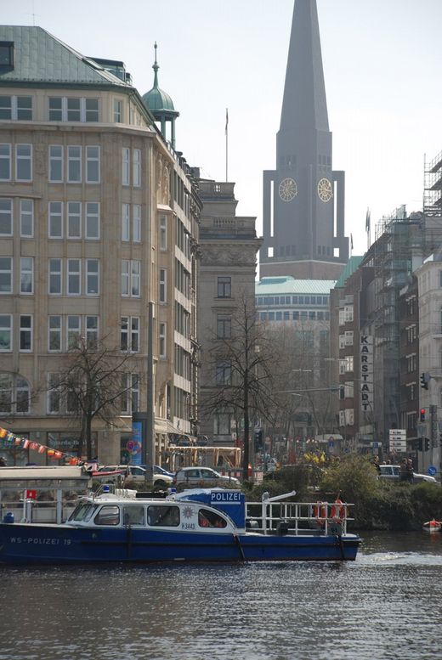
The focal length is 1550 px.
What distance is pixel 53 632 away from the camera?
36.6m

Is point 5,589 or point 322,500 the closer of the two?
point 5,589

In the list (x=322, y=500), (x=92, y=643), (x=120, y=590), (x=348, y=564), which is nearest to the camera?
(x=92, y=643)

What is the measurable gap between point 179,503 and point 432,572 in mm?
8736

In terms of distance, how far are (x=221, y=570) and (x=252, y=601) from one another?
840cm

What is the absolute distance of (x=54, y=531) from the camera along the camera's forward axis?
51562 millimetres

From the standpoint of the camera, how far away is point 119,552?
52.0 metres

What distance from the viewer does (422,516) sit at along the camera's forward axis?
242 ft

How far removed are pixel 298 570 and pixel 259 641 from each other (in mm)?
16270

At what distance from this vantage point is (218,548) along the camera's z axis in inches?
2066

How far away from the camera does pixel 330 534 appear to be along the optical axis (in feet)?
180

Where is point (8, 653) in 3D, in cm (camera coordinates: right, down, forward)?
(-456, 697, 3331)

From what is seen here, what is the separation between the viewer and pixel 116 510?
170ft

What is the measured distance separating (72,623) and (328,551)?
57.1 feet

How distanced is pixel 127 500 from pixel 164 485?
62.6 ft

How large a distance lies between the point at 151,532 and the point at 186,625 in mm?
14489

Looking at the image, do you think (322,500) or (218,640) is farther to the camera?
(322,500)

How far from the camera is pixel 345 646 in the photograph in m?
34.7

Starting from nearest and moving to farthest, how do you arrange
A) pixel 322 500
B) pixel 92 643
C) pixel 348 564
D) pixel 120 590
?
pixel 92 643
pixel 120 590
pixel 348 564
pixel 322 500

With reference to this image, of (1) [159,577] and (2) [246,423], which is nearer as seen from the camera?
(1) [159,577]

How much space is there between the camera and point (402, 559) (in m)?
55.5

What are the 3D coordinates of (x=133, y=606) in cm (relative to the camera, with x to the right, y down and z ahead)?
(-231, 735, 4106)

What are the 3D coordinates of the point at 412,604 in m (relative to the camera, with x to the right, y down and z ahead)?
(5.27, 7.55, 42.56)
